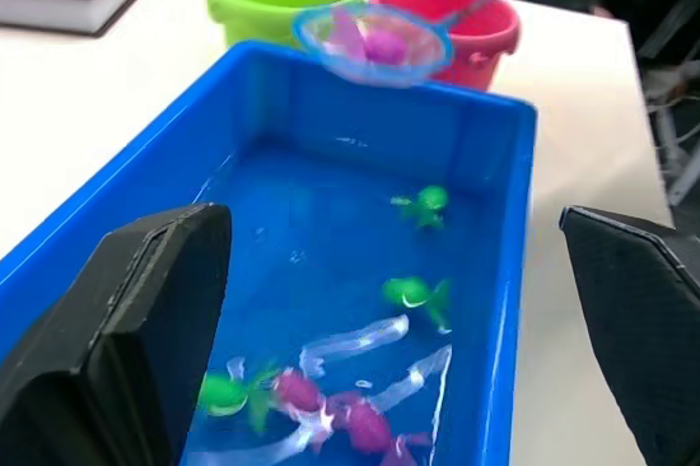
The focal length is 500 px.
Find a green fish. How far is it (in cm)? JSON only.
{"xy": [430, 203], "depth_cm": 32.1}
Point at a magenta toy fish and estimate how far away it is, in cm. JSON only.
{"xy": [354, 414], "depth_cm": 21.2}
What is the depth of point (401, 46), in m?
0.304
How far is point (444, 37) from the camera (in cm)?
30.1
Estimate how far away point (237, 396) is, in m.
0.215
